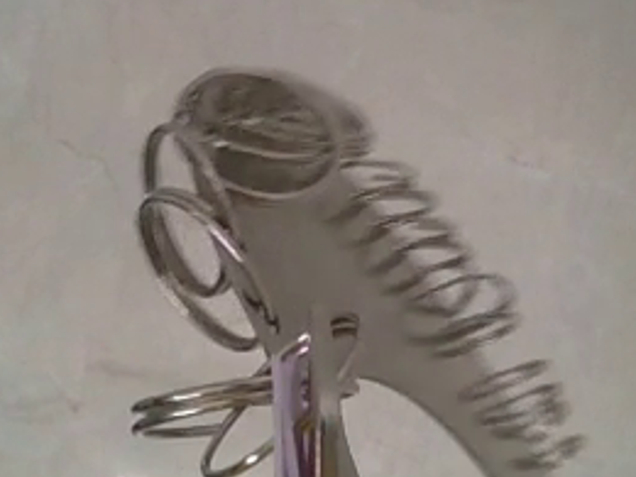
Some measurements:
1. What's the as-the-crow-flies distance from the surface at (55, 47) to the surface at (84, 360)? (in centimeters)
14.0
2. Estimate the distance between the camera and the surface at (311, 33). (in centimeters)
37.4
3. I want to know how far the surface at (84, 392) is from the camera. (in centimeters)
38.6
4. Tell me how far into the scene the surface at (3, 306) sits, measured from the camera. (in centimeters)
40.9
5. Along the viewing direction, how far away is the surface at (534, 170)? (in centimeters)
33.2
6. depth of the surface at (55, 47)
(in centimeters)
42.3
